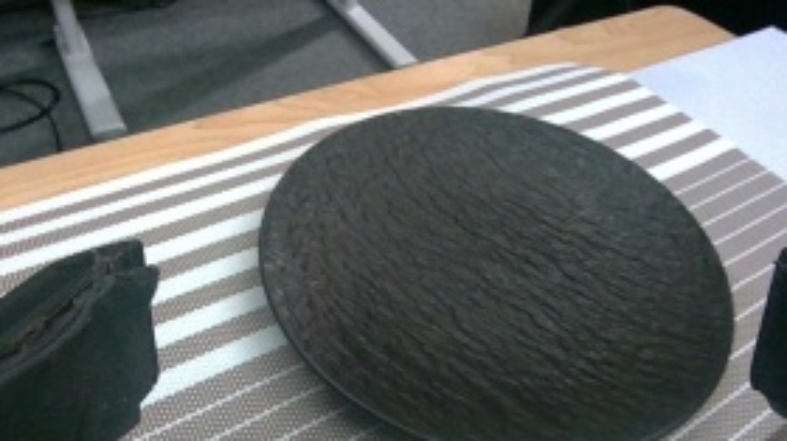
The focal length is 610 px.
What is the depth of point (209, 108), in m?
1.392
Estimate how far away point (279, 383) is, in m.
0.239
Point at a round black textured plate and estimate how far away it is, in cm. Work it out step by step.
Location: (493, 271)
Edges: (269, 209), (722, 360)
Size in the image = √((722 − 269)² + (360 − 209)²) = 478 px
Real size ≈ 19.9 cm
Depth = focal length × real size / size in the image = 610 × 19.9 / 478 = 25.4 cm
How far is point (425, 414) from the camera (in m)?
0.214
